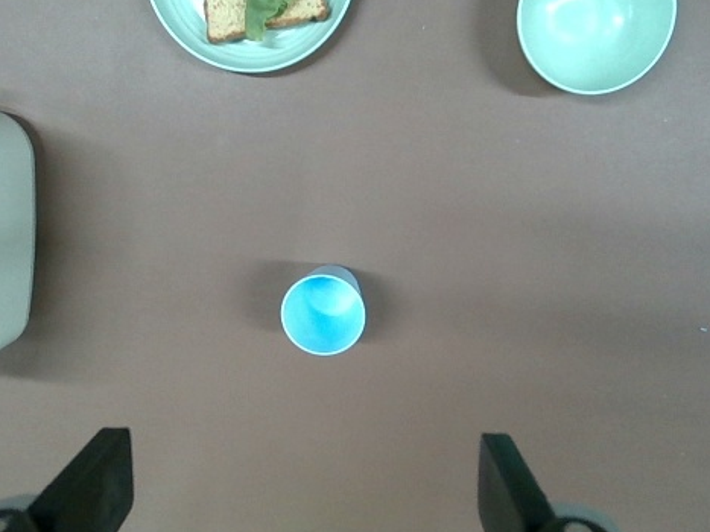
depth of the spot at (219,435) (metres): 0.666
the spot at (534,146) distance from lens (metres): 0.582
range the spot at (534,146) to the spot at (178,491) (metres): 0.547
depth reading for the spot at (651,155) (metres): 0.581
